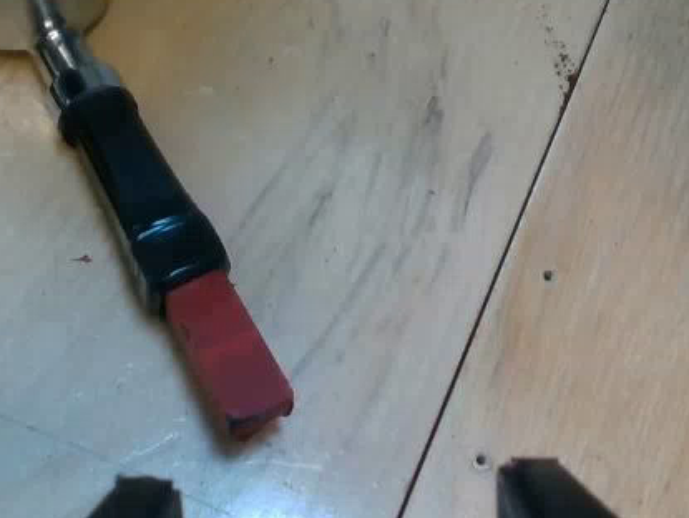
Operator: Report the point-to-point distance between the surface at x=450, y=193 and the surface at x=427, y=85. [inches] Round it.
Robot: approx 2 in
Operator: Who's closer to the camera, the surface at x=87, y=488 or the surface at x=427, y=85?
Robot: The surface at x=87, y=488 is in front.
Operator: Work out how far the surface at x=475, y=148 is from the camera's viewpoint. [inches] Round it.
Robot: Around 14 in.
